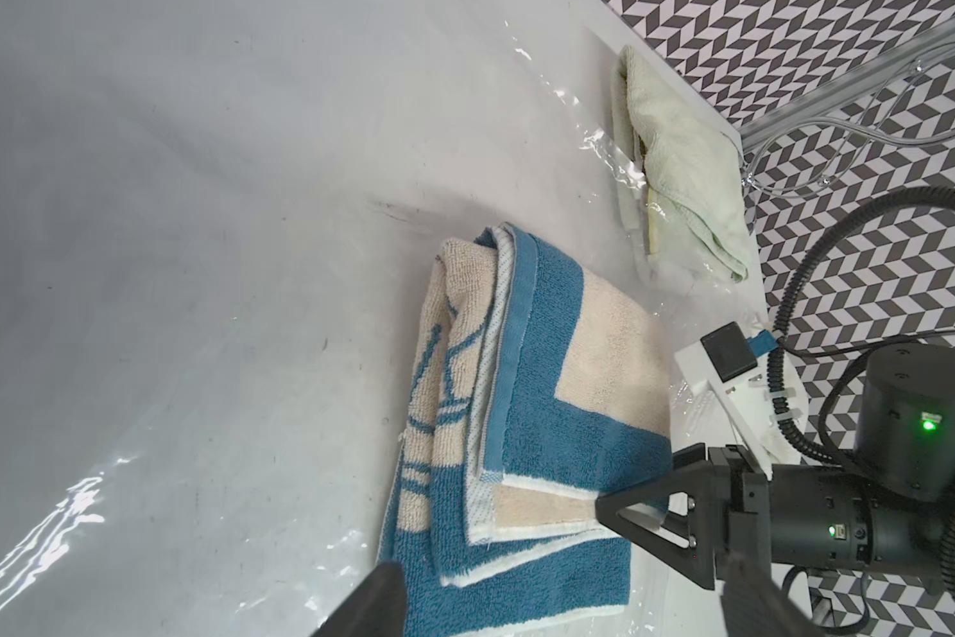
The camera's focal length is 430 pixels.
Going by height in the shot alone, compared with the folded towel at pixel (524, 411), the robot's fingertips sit lower.
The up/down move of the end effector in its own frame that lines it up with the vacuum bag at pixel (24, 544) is 43 mm down.
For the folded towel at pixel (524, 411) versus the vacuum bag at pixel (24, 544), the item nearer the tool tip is the folded towel.
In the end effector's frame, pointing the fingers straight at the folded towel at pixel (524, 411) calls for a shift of 1 mm right and 63 mm down.
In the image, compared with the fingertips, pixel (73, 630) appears lower.
